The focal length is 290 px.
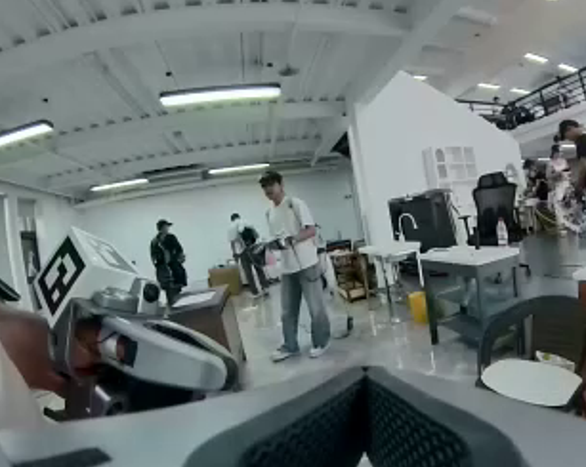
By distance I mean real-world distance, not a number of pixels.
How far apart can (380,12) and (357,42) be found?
1.670ft

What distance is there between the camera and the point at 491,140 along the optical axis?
4501 mm

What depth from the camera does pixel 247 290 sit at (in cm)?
593.4

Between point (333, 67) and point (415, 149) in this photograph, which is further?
point (415, 149)

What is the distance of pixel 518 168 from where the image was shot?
4.509 metres

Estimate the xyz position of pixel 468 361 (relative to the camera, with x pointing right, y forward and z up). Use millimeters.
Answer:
(1217, 1715, -953)

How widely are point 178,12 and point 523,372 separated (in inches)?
120.37

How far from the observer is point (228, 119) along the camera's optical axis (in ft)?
13.465

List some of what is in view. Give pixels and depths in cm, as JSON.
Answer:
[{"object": "chair", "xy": [546, 326], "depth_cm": 89.9}]

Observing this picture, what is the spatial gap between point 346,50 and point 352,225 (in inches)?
139.32

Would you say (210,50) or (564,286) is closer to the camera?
(564,286)

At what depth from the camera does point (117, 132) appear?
3.841m

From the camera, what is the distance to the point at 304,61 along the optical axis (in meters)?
2.876

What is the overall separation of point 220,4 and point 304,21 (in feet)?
2.153

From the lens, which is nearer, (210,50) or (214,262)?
(210,50)

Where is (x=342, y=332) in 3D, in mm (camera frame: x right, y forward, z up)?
(494, 2949, -1059)

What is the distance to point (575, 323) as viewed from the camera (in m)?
0.765

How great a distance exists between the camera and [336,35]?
7.884 feet
